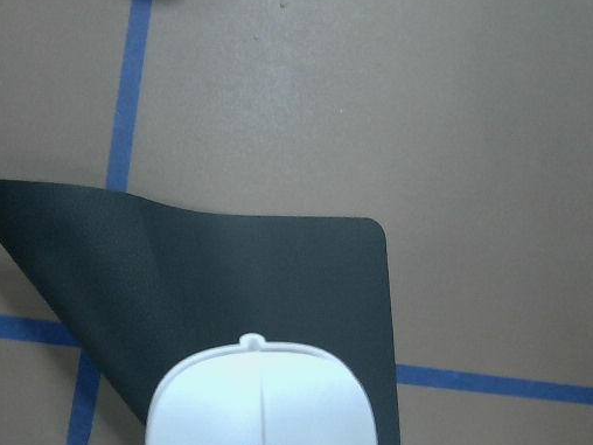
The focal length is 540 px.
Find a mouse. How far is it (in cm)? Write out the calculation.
Pixel: (262, 436)
Edge pixels: (146, 429), (375, 429)
Span in pixels = 375 - 146 = 229 px
True span ≈ 5.8 cm
Distance = focal length × true span / span in pixels = 540 × 5.8 / 229 = 13.7 cm
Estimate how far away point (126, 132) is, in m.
0.261
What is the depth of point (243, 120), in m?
0.279
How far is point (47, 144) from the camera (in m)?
0.251
